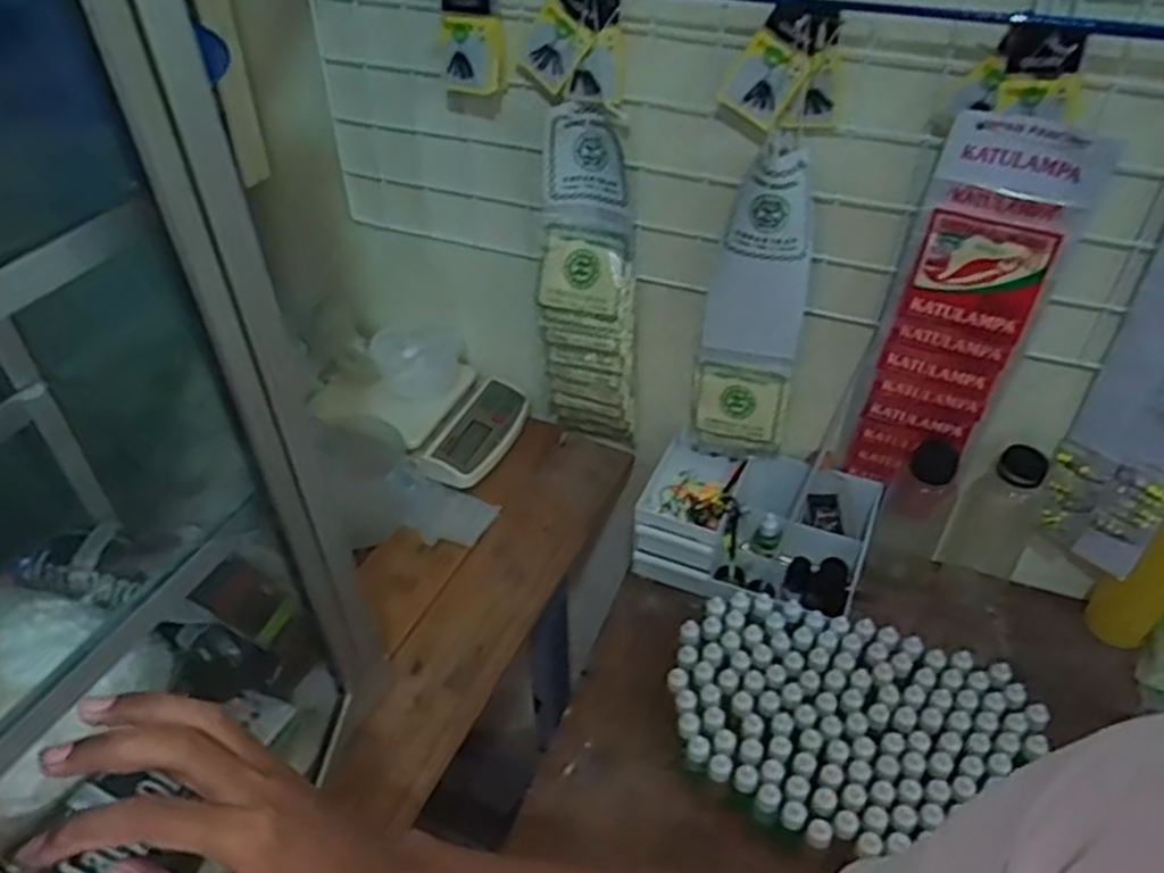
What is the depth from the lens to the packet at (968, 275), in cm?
76.2
